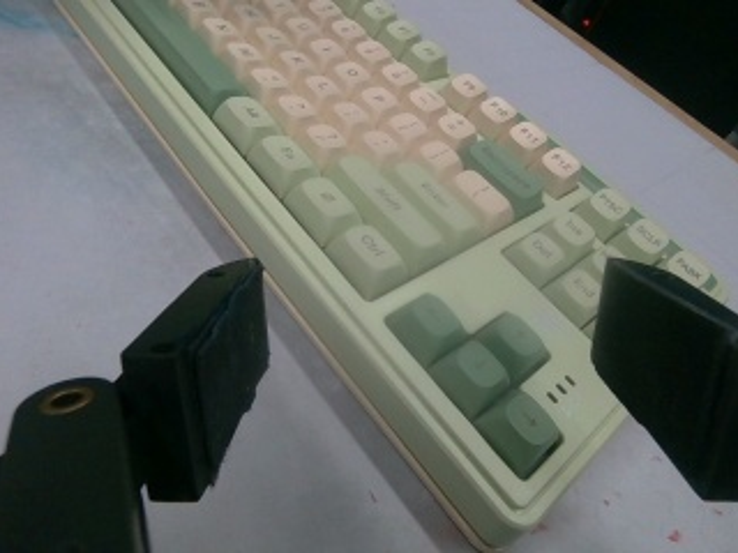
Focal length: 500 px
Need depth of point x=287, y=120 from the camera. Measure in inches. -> 7 inches
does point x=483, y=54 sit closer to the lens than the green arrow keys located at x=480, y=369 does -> nope
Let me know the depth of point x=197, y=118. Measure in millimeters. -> 182 millimeters
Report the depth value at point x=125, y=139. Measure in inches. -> 8 inches
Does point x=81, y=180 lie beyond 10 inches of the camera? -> nope
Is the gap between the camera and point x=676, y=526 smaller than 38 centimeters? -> yep
